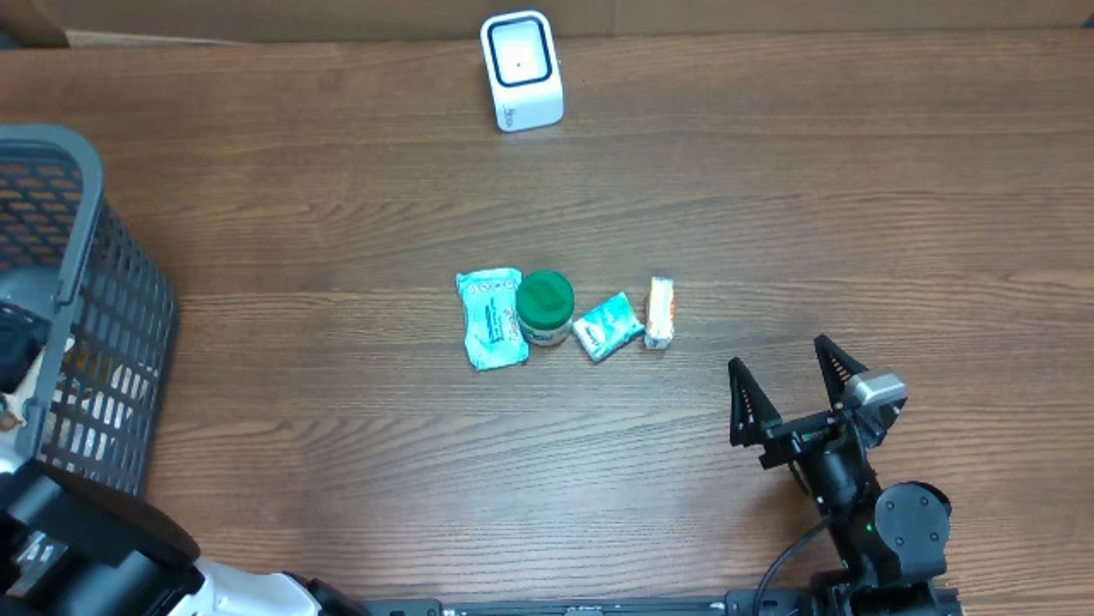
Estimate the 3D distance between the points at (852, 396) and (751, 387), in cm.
11.0
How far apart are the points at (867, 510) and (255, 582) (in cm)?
49.0
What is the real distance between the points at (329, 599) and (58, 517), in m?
0.327
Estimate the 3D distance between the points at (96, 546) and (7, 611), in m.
0.049
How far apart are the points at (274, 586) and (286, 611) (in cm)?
3.6
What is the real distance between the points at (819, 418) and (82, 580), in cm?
56.0
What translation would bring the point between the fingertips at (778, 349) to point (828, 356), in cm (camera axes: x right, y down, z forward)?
5.1, 0.7, 1.1
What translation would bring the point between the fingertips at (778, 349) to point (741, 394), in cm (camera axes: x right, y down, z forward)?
-4.0, 4.1, -1.8
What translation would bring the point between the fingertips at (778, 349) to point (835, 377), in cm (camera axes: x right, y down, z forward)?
5.8, 2.7, 1.1
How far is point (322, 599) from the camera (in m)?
0.694
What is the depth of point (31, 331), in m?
0.690
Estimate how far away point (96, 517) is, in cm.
42.4
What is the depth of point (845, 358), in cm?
73.2
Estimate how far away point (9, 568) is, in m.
0.443
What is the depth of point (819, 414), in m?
0.685
